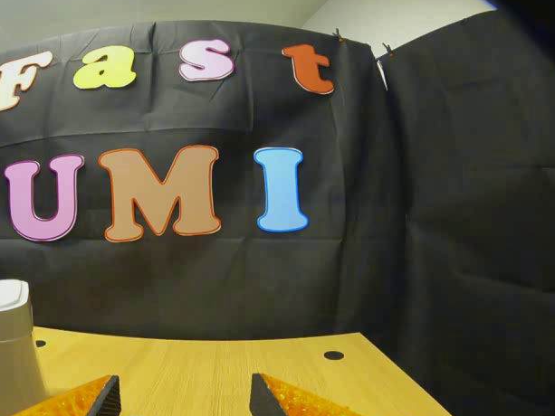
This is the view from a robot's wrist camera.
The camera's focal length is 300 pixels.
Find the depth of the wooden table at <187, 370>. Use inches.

About 23.1 inches.

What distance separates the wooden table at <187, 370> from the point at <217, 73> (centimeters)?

About 104.8 centimeters.

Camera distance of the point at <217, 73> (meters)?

About 0.954 meters.

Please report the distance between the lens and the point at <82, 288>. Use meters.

About 0.736 meters.

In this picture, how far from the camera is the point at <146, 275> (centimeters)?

About 81.0 centimeters.

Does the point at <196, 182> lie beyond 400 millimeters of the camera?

Yes.

